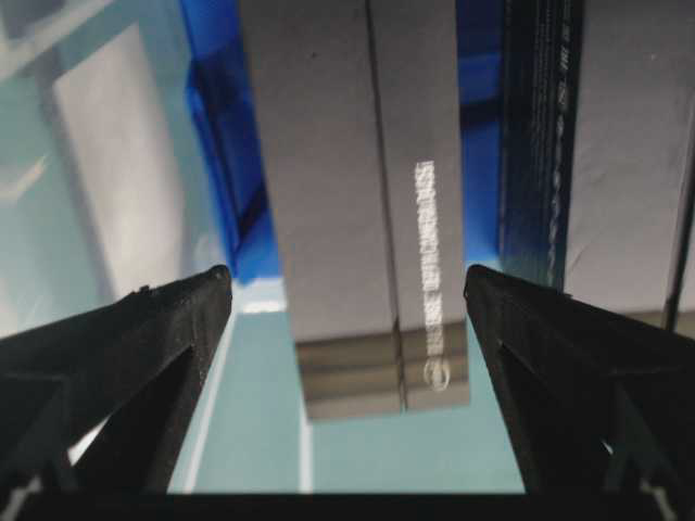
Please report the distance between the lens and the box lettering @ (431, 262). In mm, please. approximately 196mm
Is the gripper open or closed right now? The gripper is open, with a wide gap between its two black fingers.
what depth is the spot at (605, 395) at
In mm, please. approximately 93mm
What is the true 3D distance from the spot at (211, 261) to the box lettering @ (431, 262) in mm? approximately 97mm
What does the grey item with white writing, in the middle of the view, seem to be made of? Probably cardboard
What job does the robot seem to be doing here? Probably reaching to grasp an item
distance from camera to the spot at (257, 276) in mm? approximately 297mm
